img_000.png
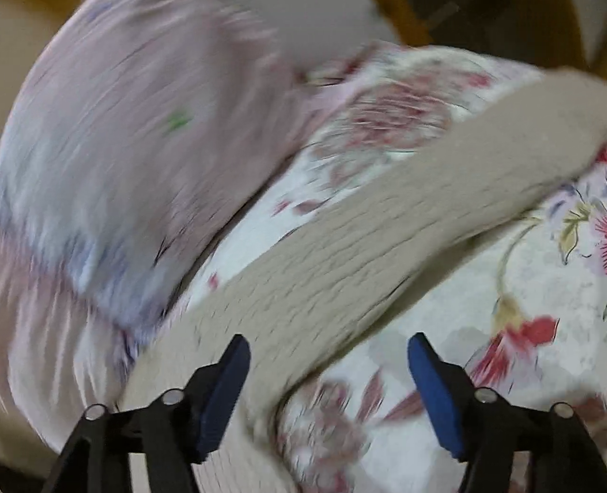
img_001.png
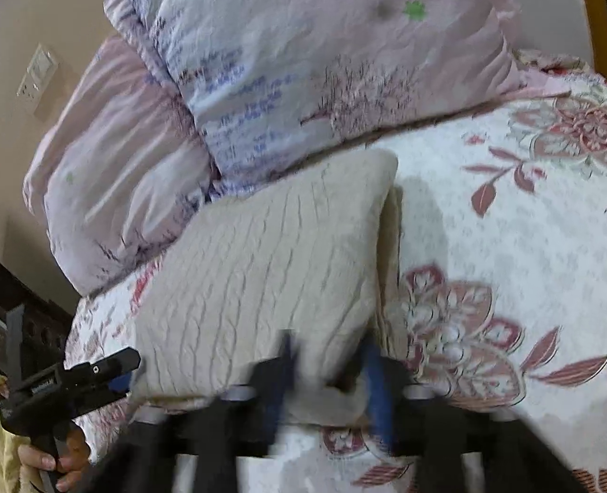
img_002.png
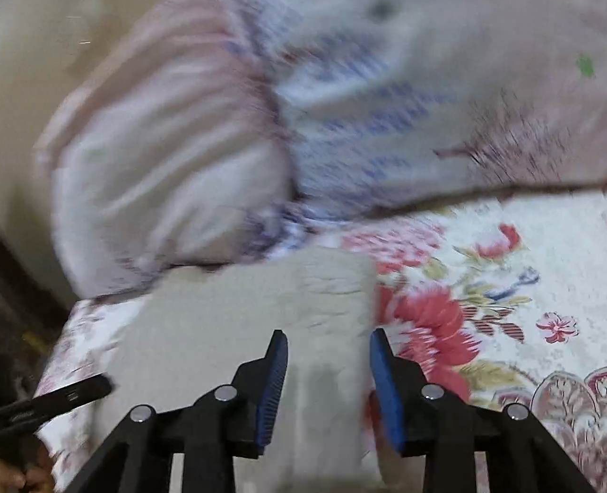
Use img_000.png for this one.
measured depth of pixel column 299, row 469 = 5.1 inches
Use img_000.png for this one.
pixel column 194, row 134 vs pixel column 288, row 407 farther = Pixel column 194, row 134
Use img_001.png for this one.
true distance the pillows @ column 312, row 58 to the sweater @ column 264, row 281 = 8.8 inches
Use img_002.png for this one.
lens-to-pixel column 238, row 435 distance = 2.5 inches
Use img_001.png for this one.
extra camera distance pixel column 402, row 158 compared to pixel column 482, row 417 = 8.0 inches
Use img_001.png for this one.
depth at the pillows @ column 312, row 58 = 9.7 inches
